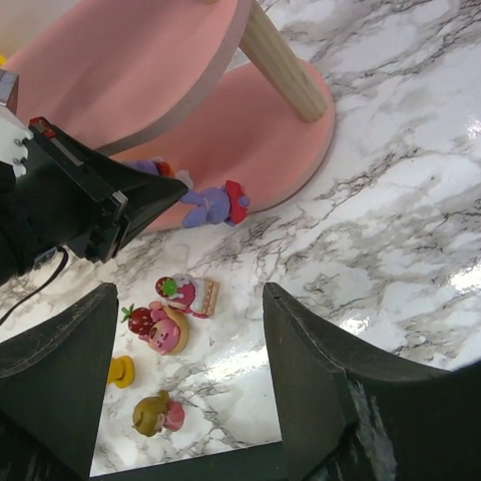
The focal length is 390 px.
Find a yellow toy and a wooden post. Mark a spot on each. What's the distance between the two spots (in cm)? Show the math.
Yellow toy: pixel (120, 370), depth ≈ 47.2 cm
Wooden post: pixel (264, 45), depth ≈ 30.0 cm
Difference in the image plane ≈ 33.8 cm
Depth difference = 47.2 - 30.0 = 17.2 cm
Total distance = √(difference in the image plane² + depth difference²) = √(33.8² + 17.2²) = 37.9 cm
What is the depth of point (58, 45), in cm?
38.1
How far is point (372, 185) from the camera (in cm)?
36.4
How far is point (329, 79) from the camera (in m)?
0.42
